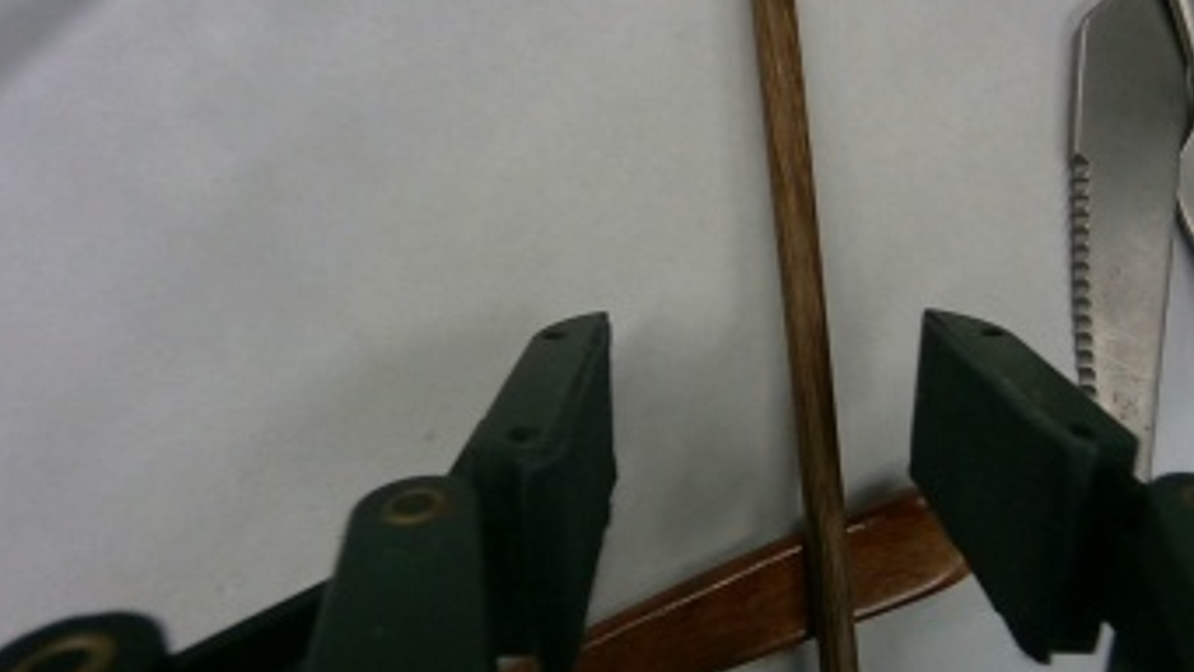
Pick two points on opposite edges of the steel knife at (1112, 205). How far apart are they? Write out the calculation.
Real span ≈ 1.9 cm
Edge pixels: (1072, 203), (1174, 208)
Apparent span = √((1174 - 1072)² + (208 - 203)²) = 102 px
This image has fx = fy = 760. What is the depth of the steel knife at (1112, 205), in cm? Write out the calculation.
Depth = focal length · real span / apparent span = 760 · 1.9 / 102 = 14.2 cm
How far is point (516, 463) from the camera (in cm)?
6.6
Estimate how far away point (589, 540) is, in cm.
8.2
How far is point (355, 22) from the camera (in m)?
0.120
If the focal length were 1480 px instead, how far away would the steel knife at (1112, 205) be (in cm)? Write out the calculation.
Depth = focal length · real span / apparent span = 1480 · 1.9 / 102 = 27.6 cm
